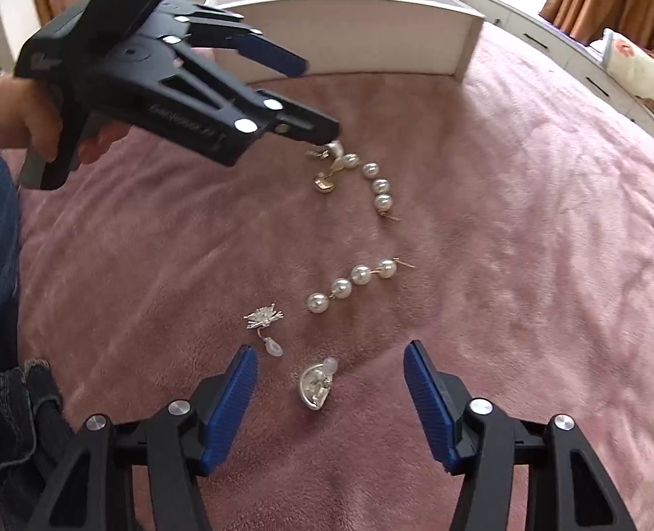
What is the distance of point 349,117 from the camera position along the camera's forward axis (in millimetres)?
241

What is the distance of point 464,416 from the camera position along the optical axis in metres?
0.067

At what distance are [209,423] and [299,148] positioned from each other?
0.677 feet

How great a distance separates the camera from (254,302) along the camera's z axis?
0.553 feet

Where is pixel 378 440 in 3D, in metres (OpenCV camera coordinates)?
(0.025, 0.087, 0.130)

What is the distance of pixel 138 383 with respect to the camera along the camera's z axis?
142 millimetres

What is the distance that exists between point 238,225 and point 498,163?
8.68 inches

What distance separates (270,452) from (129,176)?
23.3 centimetres

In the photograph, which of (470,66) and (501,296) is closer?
(501,296)

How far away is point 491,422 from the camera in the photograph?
0.061m

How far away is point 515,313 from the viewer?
161mm

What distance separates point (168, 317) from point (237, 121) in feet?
0.399

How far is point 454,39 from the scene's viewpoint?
249mm

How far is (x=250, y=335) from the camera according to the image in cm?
16.0

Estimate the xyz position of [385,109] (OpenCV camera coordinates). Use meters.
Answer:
(0.054, -0.146, 0.249)

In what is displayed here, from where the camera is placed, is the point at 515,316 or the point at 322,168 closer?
the point at 515,316

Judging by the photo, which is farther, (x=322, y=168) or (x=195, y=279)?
(x=322, y=168)

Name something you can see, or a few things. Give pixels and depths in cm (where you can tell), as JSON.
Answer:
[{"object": "silver shell earring", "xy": [315, 388], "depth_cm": 14.9}, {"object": "pearl strand", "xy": [351, 282]}, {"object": "silver spiky earring", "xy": [264, 319], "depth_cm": 16.3}]
